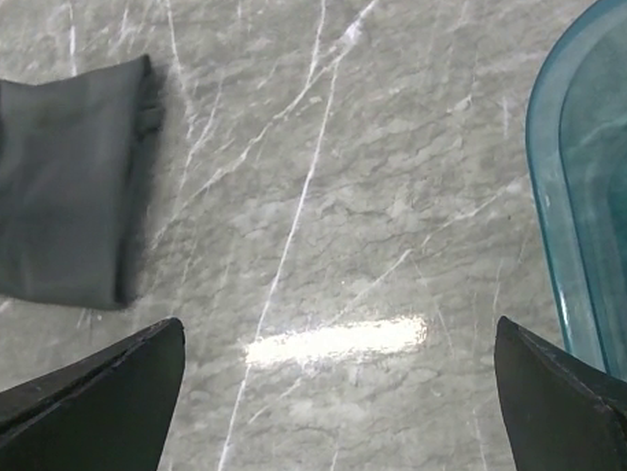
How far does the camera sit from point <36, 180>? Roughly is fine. That's 443 millimeters.
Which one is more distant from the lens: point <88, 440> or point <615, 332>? I'd go with point <615, 332>.
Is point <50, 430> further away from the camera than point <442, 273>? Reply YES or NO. NO
